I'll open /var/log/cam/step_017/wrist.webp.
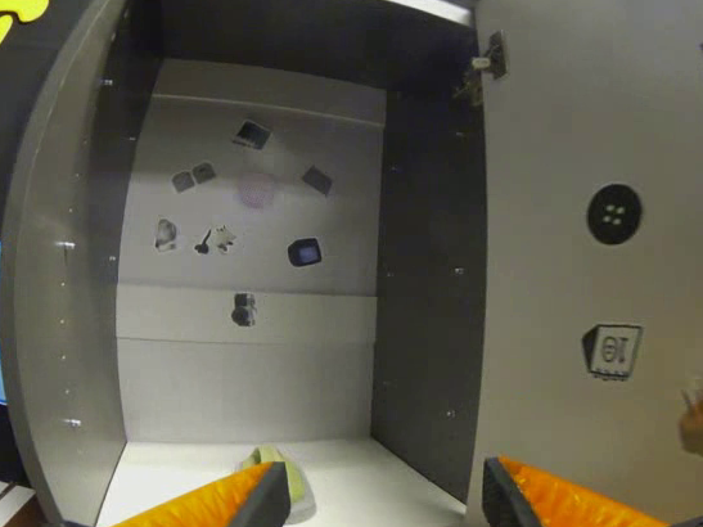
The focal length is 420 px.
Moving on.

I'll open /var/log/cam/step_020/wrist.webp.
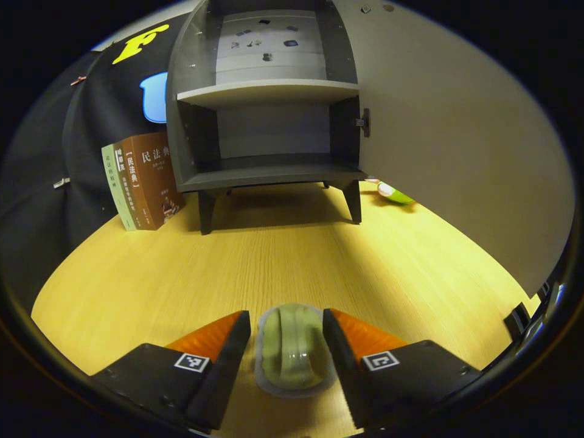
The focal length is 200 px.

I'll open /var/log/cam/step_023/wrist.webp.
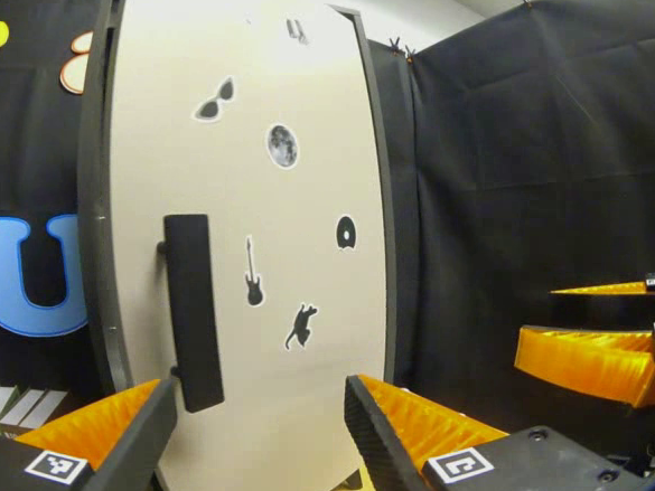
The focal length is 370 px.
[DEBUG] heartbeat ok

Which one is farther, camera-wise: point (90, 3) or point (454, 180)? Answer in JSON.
{"answer": "point (454, 180)"}

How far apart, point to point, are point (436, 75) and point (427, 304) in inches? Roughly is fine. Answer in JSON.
{"answer_in": 37}

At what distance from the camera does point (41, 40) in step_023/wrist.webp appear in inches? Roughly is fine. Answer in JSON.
{"answer_in": 22}

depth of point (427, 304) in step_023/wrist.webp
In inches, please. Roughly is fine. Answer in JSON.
{"answer_in": 48}

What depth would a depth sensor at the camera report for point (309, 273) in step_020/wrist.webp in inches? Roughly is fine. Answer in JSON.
{"answer_in": 11}

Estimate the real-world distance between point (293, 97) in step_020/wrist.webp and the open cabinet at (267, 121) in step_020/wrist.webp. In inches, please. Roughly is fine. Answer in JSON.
{"answer_in": 6}

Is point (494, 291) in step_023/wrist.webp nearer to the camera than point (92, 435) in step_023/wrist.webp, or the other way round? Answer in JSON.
{"answer": "point (92, 435) in step_023/wrist.webp"}

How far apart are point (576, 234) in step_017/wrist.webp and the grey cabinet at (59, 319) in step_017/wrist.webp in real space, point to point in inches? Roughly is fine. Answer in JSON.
{"answer_in": 16}

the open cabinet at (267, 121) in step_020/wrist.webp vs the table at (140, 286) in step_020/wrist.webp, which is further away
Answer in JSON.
{"answer": "open cabinet"}

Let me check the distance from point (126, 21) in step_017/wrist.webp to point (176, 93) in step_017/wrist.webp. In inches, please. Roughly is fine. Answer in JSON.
{"answer_in": 9}

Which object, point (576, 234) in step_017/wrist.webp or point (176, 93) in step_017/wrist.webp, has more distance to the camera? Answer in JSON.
{"answer": "point (176, 93) in step_017/wrist.webp"}

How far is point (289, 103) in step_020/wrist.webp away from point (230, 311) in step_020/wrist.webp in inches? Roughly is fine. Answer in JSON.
{"answer_in": 22}

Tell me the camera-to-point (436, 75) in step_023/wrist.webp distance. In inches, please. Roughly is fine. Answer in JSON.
{"answer_in": 45}

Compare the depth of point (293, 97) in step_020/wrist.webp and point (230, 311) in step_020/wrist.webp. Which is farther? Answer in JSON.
{"answer": "point (293, 97) in step_020/wrist.webp"}

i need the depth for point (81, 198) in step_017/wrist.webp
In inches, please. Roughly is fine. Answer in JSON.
{"answer_in": 12}

